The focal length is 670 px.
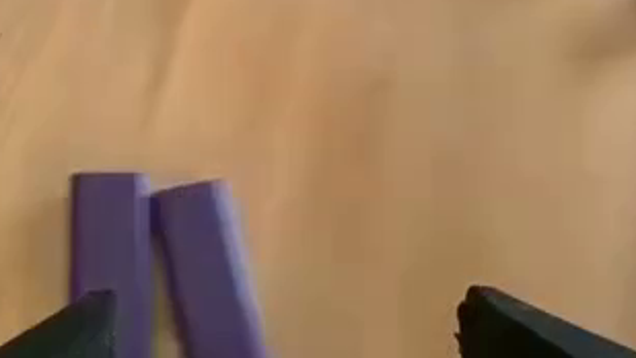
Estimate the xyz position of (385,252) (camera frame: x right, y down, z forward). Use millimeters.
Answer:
(24, 27, 246)

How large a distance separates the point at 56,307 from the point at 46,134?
61 mm

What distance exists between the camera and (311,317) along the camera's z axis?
0.231m

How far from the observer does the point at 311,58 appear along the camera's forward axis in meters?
0.262

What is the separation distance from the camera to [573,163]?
27.6cm

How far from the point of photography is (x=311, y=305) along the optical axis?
0.233m

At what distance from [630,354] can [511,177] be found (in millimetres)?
189

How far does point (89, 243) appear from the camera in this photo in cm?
21.0

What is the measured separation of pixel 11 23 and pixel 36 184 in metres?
0.063

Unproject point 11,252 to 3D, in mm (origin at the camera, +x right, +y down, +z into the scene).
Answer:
(-102, 24, 211)

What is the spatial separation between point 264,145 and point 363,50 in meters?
0.058

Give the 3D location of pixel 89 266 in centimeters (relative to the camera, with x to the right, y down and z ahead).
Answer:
(-7.4, 2.8, 20.9)

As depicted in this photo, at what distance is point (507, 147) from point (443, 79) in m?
0.036

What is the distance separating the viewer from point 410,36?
27.7 cm

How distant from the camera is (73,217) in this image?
0.215 m

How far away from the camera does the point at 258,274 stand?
0.757 feet

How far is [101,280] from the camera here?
0.208 meters

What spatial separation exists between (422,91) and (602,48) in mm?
84
